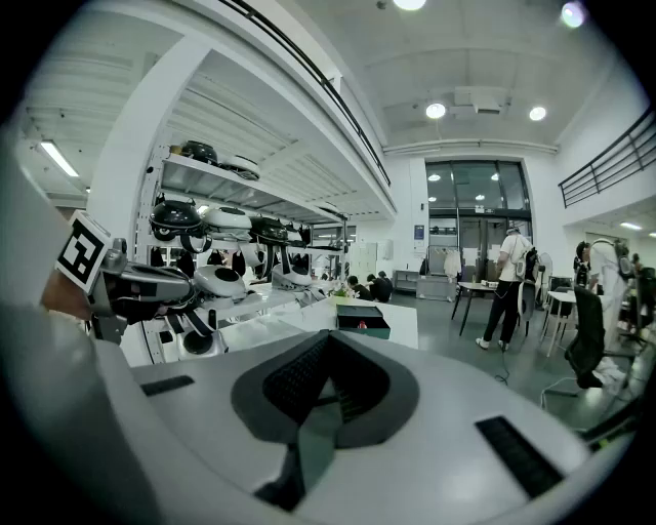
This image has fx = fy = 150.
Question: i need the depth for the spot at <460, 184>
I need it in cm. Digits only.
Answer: 383.9

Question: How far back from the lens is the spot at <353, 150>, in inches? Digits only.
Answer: 78.4

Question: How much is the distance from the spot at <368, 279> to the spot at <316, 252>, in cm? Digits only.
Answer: 276.5

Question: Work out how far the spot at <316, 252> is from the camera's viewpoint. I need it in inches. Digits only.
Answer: 61.5

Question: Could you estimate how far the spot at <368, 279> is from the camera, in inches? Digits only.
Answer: 157.3

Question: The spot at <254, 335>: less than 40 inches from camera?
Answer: no

